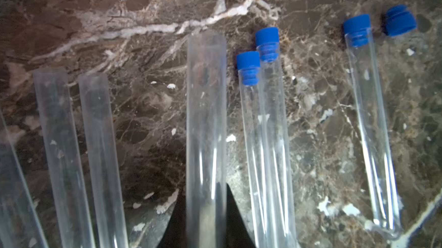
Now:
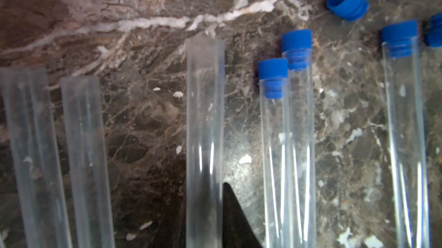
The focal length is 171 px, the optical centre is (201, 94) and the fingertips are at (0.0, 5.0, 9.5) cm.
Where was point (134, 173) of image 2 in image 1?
[138, 152]
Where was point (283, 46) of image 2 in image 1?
[257, 42]
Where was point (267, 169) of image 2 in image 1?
[249, 146]
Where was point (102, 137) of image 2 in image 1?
[111, 123]
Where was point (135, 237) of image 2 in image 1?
[140, 206]
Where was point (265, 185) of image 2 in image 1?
[248, 159]
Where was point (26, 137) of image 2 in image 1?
[51, 124]
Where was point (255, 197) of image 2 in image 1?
[240, 171]
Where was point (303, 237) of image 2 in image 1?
[283, 204]
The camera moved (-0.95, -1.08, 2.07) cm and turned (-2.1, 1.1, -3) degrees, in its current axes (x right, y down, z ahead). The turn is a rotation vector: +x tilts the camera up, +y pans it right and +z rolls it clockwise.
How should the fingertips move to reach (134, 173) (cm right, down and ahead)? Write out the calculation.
In image 1: (138, 152)
Lens distortion: small
Corrected for the turn = (138, 152) rotated by (2.1, -1.1, 3) degrees = (132, 142)
Parallax in y = 142 − 173 = -31 px
Pixels from centre = 142 − 94 = 48 px
Depth = (focal length × move down − pixels from centre × move ahead) / parallax = (171 × (-1.08) − 48 × 2.07) / (-31) = (-184.68 − 99.36) / (-31) = -284.04 / (-31) = 9.2 cm
Right of the camera ≈ -3.6 cm
Down from the camera ≈ 4.0 cm
Offset = (right, down, depth) − fingertips = (-3.6, 4.0, 9.2) − (0.0, 5.0, 9.5) = (-3.6, -1.0, -0.3) cm
Between the fingers? maybe
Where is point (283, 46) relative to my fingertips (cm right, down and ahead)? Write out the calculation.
In image 1: (257, 42)
Lens distortion: small
Corrected for the turn = (257, 42) rotated by (2.1, -1.1, 3) degrees = (257, 38)
Parallax in x = 257 − 283 = -26 px
Pixels from centre = 257 − 201 = 56 px
Depth = (focal length × move right − pixels from centre × move ahead) / parallax = (171 × (-0.95) − 56 × 2.07) / (-26) = (-162.45 − 115.92) / (-26) = -278.37 / (-26) = 10.7 cm
Right of the camera ≈ 5.2 cm
Down from the camera ≈ -2.8 cm
Offset = (right, down, depth) − fingertips = (5.2, -2.8, 10.7) − (0.0, 5.0, 9.5) = (5.2, -7.8, 1.2) cm
Between the fingers? no
